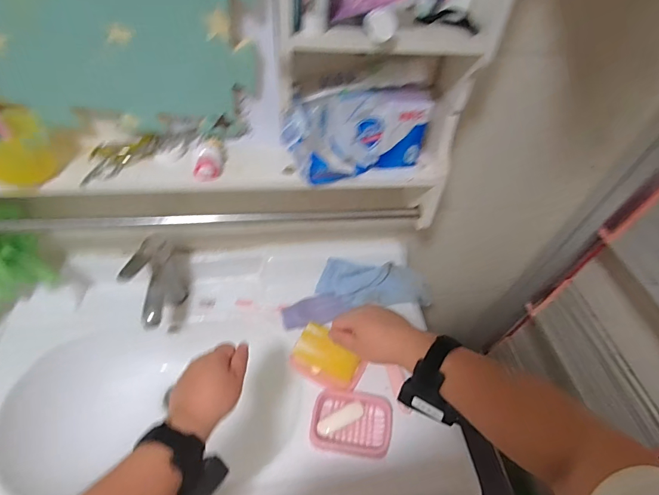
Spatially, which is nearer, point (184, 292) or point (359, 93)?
point (359, 93)

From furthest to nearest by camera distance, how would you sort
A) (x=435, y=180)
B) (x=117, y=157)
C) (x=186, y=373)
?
(x=435, y=180)
(x=117, y=157)
(x=186, y=373)

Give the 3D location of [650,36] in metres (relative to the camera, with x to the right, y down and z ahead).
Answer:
(0.494, -0.325, 0.587)

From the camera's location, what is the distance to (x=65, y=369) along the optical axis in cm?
70.2

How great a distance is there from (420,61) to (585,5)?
466mm

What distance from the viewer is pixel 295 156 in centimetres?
53.1

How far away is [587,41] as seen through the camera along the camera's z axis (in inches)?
28.14

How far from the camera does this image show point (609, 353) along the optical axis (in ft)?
2.062

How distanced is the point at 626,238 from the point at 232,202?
2.092 feet

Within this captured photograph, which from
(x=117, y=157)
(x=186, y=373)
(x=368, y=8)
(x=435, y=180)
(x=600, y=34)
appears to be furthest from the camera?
(x=600, y=34)

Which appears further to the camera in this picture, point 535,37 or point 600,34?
point 600,34

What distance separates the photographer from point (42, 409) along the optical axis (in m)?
0.653

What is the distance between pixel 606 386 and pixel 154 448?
0.679 meters

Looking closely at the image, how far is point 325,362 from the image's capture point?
0.679 metres

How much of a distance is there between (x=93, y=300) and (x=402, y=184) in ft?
2.041

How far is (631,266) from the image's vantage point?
1.856ft

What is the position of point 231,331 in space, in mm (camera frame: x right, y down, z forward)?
(-193, 164, 762)

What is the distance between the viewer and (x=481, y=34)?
0.424 metres

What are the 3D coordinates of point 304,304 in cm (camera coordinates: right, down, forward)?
(-4.9, 11.0, 74.7)

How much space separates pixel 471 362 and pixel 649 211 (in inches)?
15.08

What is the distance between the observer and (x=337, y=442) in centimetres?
60.8

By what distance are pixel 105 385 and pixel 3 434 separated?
151 mm

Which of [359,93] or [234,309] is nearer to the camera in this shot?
[359,93]
